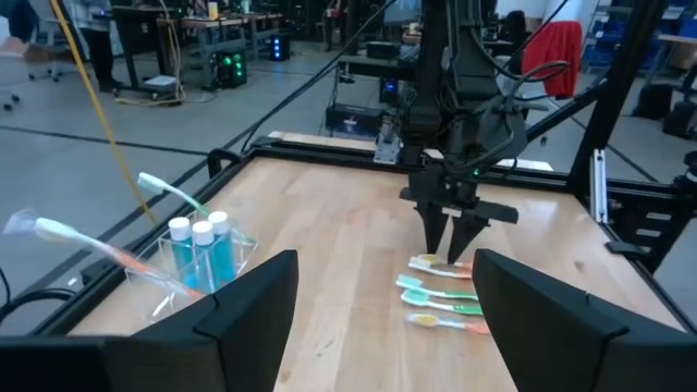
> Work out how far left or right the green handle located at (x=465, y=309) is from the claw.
Compared with the fingertips, the green handle located at (x=465, y=309) sits off to the side by 0.132 m right.
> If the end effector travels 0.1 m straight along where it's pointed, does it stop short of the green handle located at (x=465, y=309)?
Yes
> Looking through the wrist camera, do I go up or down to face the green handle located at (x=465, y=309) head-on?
Judging by the wrist camera, the tool tip reaches alignment with the green handle located at (x=465, y=309) by moving down.
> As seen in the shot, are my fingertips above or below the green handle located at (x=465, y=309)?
In the shot, the fingertips are above the green handle located at (x=465, y=309).
